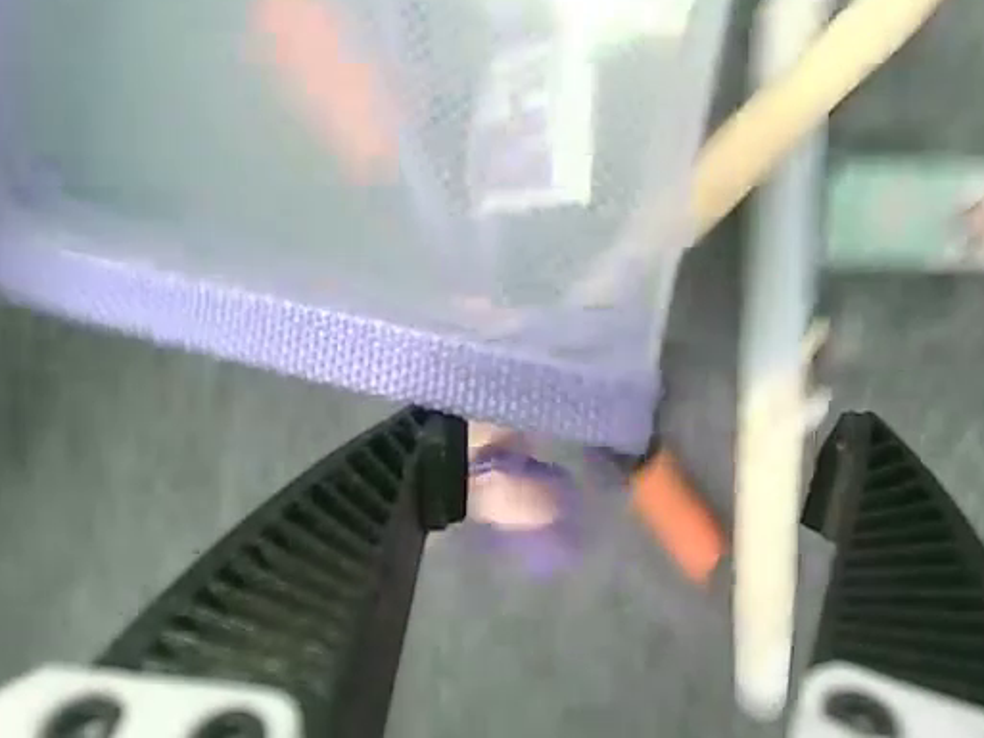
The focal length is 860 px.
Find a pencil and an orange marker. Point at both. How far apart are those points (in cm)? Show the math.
Pencil: at (829, 48), depth ≈ 14.5 cm
Orange marker: at (678, 520), depth ≈ 16.9 cm
Offset in the image plane ≈ 8.8 cm
Depth offset = 16.9 - 14.5 = 2.4 cm
Straight-line distance = sqrt(offset in the image plane^2 + depth offset^2) = sqrt(8.8^2 + 2.4^2) = 9.1 cm
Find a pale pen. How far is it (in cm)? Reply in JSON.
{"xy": [773, 392], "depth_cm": 16.2}
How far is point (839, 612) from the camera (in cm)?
8.8
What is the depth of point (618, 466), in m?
0.174
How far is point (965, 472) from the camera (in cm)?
17.2
